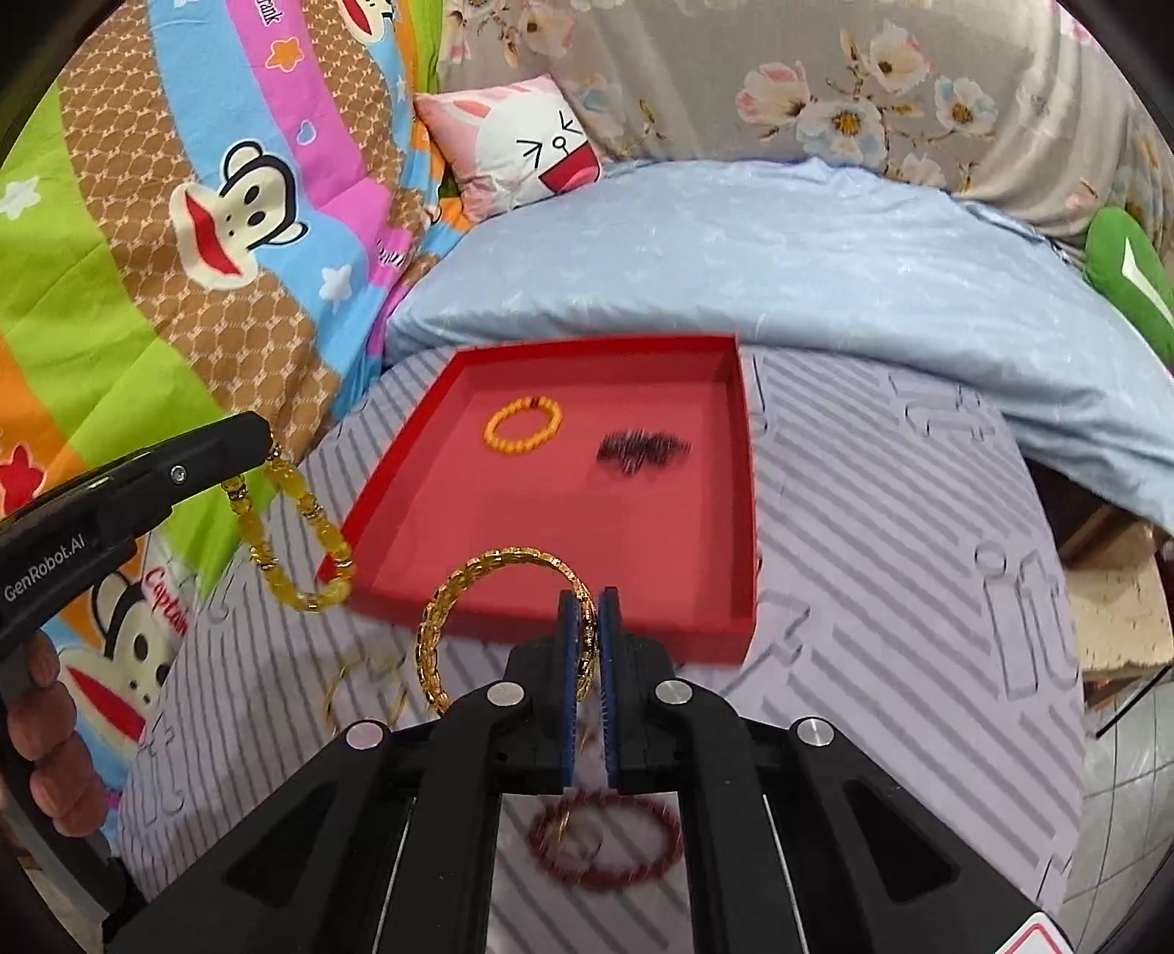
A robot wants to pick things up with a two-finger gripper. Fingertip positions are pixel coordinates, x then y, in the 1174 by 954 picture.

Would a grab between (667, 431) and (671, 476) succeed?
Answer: Yes

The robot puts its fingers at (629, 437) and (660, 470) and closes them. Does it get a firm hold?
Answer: Yes

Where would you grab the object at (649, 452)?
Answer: [[610, 429], [674, 483]]

